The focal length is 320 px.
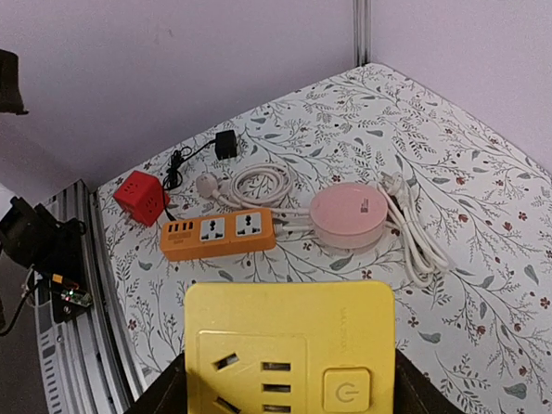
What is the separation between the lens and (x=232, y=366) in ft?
0.255

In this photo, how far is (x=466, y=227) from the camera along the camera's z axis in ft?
1.270

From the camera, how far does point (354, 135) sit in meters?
0.539

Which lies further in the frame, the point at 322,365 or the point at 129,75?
the point at 129,75

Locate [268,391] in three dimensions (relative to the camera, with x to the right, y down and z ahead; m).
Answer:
(-0.002, 0.049, 0.074)

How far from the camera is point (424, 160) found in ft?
1.567

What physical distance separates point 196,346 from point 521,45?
585mm

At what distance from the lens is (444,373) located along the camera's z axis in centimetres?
27.9

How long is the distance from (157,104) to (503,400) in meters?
0.728

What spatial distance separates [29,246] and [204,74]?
45.0 cm

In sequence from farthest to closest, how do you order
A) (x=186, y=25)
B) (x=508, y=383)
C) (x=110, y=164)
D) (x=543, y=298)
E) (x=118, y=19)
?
1. (x=110, y=164)
2. (x=186, y=25)
3. (x=118, y=19)
4. (x=543, y=298)
5. (x=508, y=383)

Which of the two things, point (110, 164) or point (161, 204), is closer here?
point (161, 204)

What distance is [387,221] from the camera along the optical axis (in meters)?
0.413

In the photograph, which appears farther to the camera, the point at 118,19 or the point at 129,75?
the point at 129,75

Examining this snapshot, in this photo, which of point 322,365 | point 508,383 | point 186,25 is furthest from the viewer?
point 186,25

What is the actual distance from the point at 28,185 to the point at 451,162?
814 mm

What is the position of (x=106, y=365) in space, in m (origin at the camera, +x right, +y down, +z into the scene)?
(-0.224, 0.207, 0.340)

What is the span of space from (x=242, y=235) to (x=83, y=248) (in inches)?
11.34

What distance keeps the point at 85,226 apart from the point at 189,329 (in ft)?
1.719

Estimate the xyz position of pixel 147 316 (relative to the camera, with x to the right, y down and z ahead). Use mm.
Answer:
(-170, 144, 380)

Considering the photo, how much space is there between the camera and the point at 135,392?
316mm

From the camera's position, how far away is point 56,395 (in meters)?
0.310

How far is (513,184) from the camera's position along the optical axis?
1.368 feet
